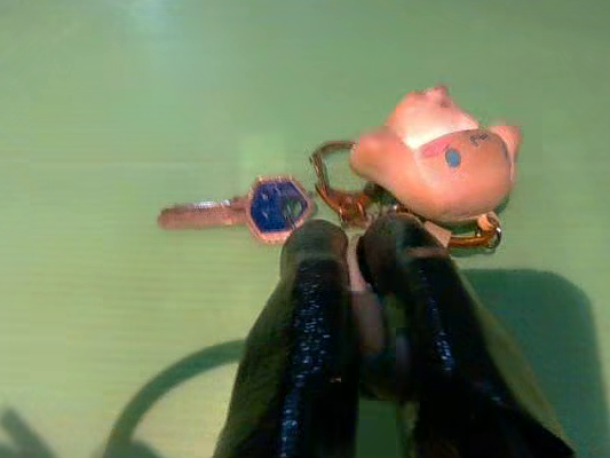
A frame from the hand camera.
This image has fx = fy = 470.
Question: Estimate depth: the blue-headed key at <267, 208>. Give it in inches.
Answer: 5.3

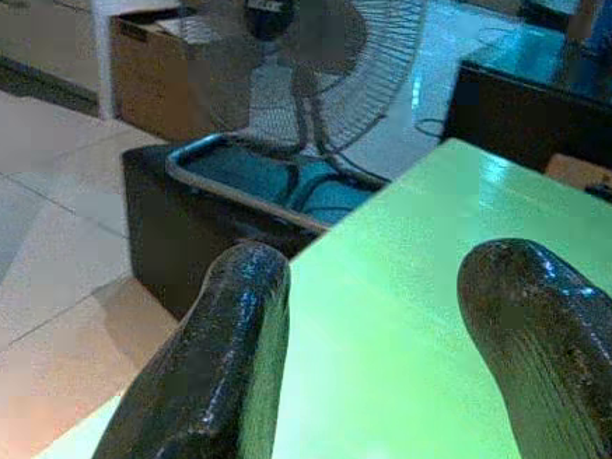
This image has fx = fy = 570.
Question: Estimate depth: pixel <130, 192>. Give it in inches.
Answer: 40.9

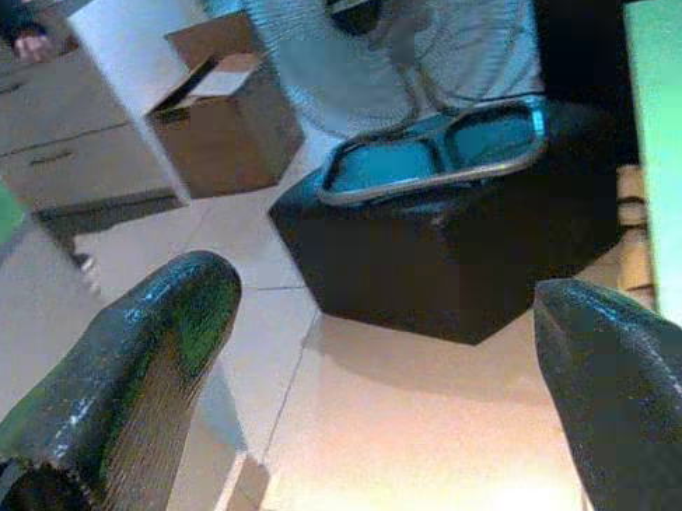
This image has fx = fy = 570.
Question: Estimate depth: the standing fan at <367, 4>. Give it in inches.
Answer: 29.9

